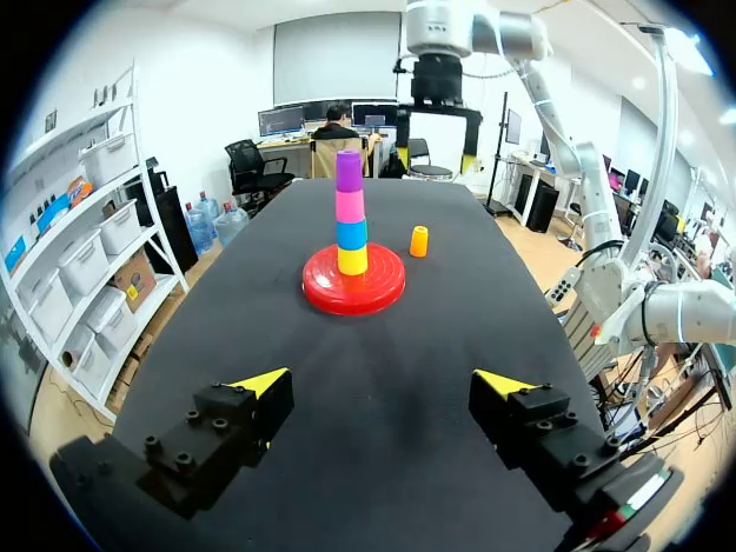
What is the distance between the camera and the orange cylinder seen at (418, 241)?
46.7 centimeters.
How much distance lies between the orange cylinder seen at (418, 241) and pixel (346, 345), point to point?
25.1 centimeters.
For this image, determine the depth of pixel (346, 345).
31.6 centimeters.
How far does the camera sit from pixel (357, 158)?
30.2 centimeters.
